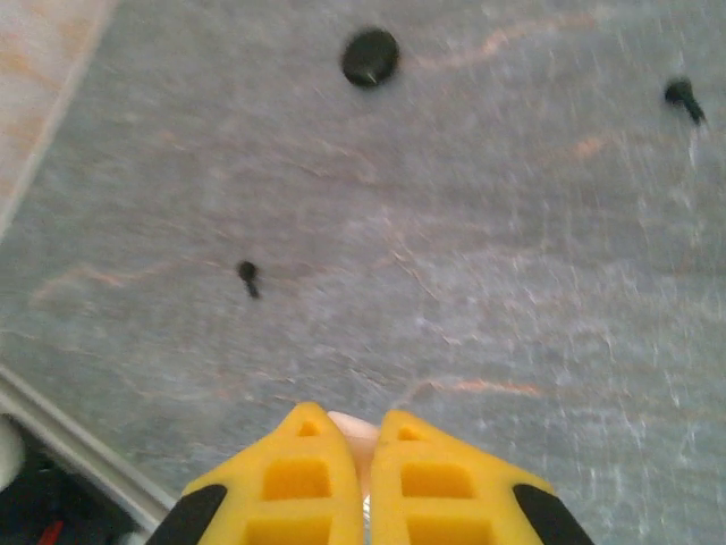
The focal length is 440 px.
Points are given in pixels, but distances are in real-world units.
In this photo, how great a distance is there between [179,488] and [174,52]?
1.382ft

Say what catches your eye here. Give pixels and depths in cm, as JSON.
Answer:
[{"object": "pale white earbud", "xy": [354, 434], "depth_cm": 8.0}]

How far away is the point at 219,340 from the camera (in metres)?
0.369

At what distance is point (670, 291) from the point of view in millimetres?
267

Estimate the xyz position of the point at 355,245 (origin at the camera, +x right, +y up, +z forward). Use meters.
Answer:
(-0.009, 0.018, 0.345)

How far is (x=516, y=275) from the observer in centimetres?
29.9

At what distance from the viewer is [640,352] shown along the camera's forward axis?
0.266 meters

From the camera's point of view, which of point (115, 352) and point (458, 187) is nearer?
point (458, 187)

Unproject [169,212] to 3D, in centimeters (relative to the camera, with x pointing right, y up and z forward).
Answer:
(-18.7, 5.3, 41.7)

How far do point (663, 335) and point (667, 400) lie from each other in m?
0.037

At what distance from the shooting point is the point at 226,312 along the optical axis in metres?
0.372

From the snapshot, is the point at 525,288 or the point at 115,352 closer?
the point at 525,288

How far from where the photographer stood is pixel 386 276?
33.0 centimetres

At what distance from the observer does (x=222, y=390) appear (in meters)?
0.358

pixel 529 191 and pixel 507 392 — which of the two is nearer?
pixel 507 392

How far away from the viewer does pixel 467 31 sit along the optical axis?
1.149 feet

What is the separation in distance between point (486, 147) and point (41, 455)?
0.459 m

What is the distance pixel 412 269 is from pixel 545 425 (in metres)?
0.134
